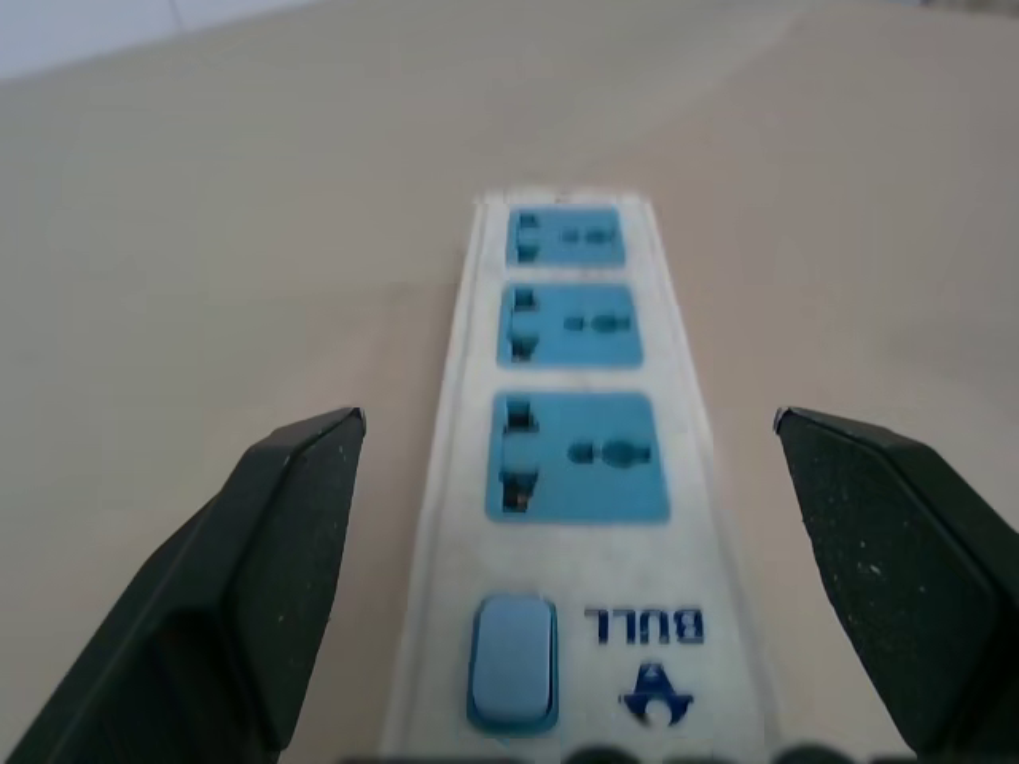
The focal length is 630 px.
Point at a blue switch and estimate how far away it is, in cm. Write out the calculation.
Pixel: (515, 683)
Edges: (470, 664), (556, 664)
Span in pixels = 556 - 470 = 86 px
Actual span ≈ 1.2 cm
Depth = focal length · actual span / span in pixels = 630 · 1.2 / 86 = 8.8 cm
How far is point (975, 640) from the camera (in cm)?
6.1
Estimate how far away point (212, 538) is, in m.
0.064
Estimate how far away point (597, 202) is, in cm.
19.5
